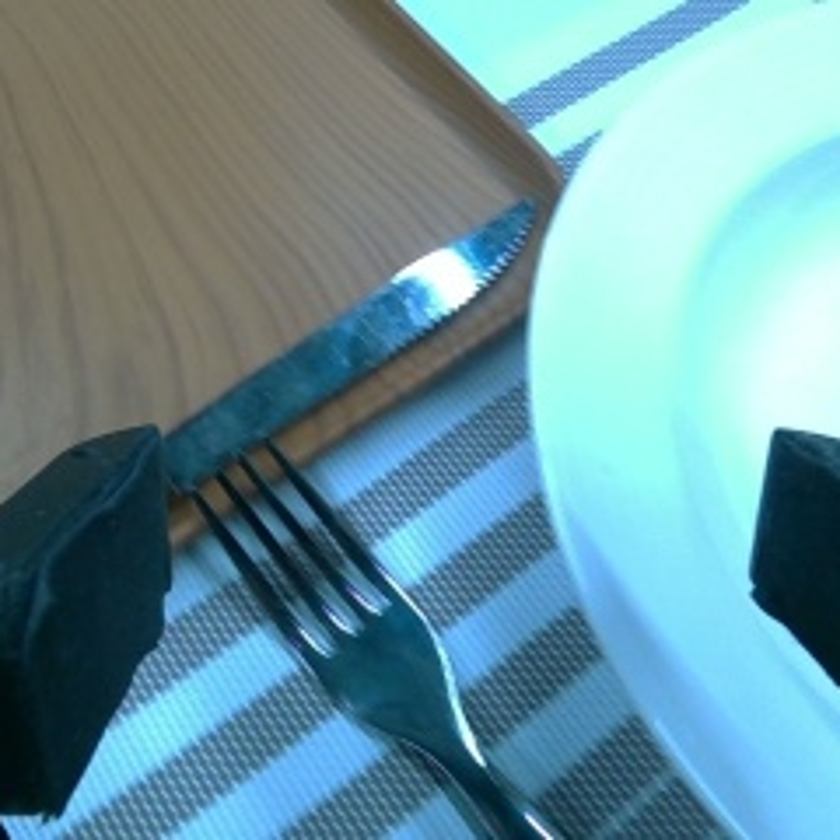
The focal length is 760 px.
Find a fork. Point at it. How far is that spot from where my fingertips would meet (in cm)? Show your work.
Where the fingertips would meet: at (453, 477), depth ≈ 11.2 cm
Fork: at (355, 631), depth ≈ 15.0 cm
Ahead = object depth - fingertip depth = 15.0 - 11.2 = 3.8 cm
Right of the fingertips ≈ -1.6 cm
Down from the fingertips ≈ 3.3 cm
Total distance = √(ahead² + right² + down²) = √(3.8² + (-1.6)² + 3.3²) = 5.3 cm
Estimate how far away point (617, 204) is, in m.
0.15
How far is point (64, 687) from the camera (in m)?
0.07
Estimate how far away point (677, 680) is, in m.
0.12
